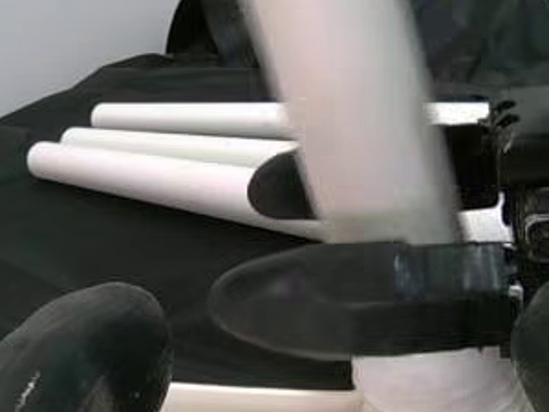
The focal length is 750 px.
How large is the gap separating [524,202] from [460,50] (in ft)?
1.55

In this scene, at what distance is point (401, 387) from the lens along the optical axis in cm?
19.9

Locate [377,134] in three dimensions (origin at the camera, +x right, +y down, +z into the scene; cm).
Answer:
(2.5, -1.7, 18.2)

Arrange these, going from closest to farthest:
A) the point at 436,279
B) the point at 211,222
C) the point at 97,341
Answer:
the point at 97,341, the point at 436,279, the point at 211,222

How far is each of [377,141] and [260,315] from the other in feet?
0.17

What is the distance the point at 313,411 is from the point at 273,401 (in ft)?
0.04

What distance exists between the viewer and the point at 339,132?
18.3cm

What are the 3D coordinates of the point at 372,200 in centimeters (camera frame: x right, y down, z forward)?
(2.5, -0.1, 18.6)

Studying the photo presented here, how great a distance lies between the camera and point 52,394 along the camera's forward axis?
70 mm

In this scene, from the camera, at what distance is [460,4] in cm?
65.1

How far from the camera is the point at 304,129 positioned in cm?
18.9

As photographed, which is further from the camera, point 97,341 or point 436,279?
point 436,279

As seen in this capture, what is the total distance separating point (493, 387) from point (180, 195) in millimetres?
253

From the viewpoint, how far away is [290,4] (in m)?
0.18

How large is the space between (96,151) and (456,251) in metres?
0.34

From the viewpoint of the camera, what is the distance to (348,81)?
0.589ft

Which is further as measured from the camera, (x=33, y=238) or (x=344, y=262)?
(x=33, y=238)

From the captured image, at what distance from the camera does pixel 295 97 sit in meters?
0.19

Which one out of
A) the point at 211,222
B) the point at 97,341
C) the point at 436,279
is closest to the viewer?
the point at 97,341

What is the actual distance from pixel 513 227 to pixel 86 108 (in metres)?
0.51

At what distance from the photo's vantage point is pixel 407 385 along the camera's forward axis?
0.20 m

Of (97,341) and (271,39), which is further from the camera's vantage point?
(271,39)

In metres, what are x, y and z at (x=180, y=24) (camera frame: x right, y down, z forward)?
(-0.089, -0.171, 0.723)
